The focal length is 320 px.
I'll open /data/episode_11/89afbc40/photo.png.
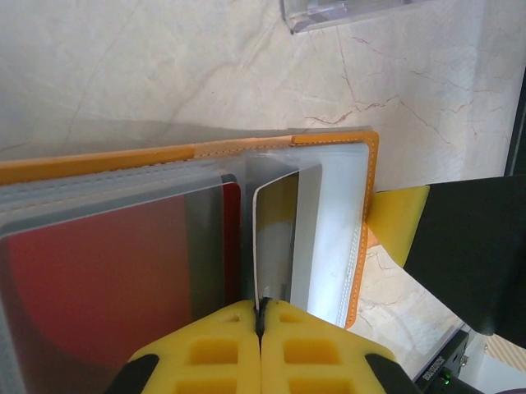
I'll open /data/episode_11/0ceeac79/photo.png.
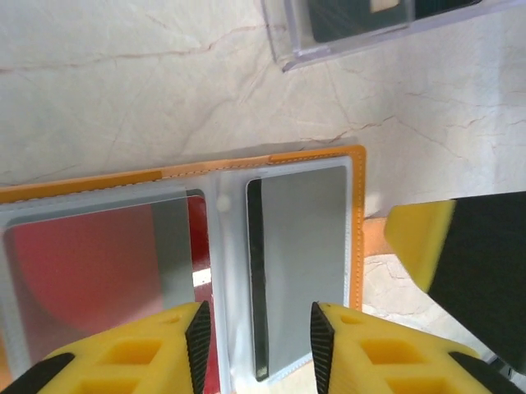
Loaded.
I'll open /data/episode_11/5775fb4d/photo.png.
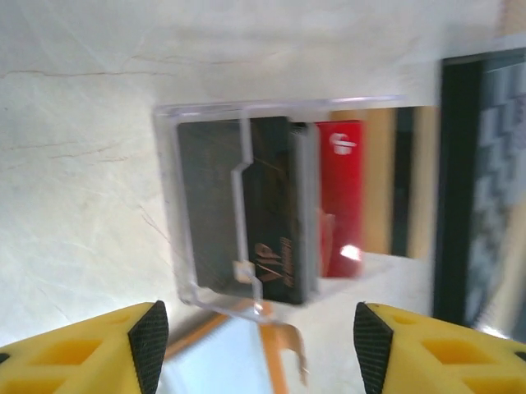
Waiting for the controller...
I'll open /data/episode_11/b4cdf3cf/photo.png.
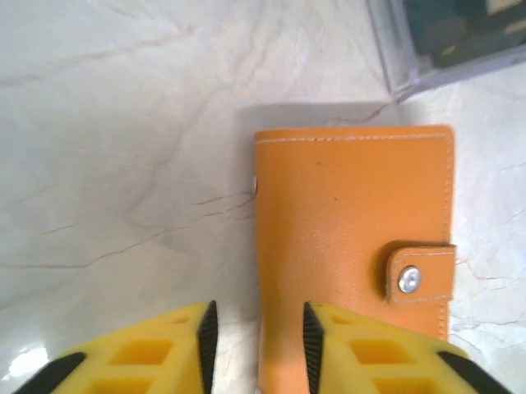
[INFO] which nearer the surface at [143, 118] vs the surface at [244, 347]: the surface at [143, 118]
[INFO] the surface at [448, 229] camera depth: 117mm
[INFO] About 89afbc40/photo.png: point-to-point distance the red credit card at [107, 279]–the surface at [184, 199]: 28mm
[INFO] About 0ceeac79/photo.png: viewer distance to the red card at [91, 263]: 91mm
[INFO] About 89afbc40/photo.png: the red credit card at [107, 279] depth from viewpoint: 78mm
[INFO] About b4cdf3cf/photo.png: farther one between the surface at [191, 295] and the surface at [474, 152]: the surface at [474, 152]
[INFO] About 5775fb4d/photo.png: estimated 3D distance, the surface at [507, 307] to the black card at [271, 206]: 602mm
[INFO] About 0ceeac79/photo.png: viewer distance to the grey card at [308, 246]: 138mm
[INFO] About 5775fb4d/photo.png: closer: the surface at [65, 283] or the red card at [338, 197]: the surface at [65, 283]
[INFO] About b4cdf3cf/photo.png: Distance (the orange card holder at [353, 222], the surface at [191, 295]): 57mm
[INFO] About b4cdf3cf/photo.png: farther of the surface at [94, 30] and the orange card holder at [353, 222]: the orange card holder at [353, 222]
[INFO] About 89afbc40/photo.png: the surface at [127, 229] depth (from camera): 79mm
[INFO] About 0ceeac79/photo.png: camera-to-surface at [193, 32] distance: 106mm
